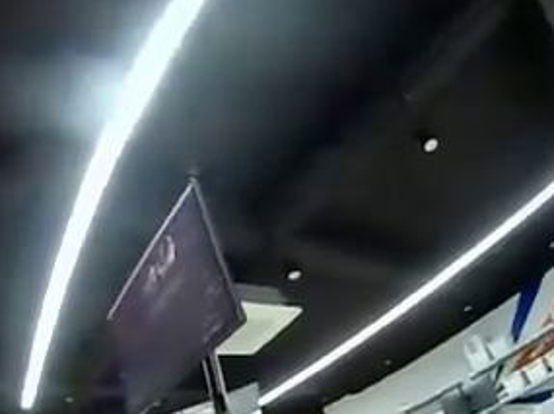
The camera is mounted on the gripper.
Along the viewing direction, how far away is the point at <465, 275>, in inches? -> Approx. 164.2 inches.
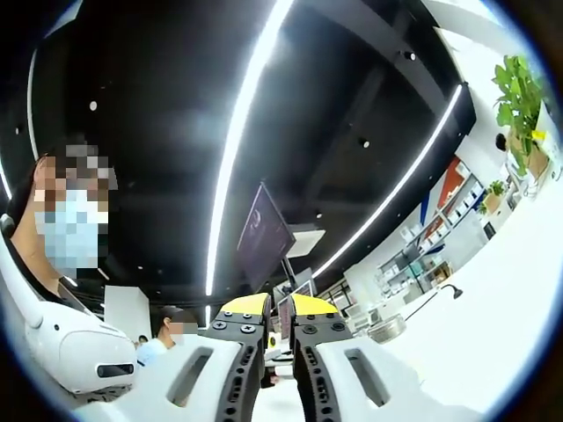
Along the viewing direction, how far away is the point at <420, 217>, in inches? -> Approx. 165.6 inches.
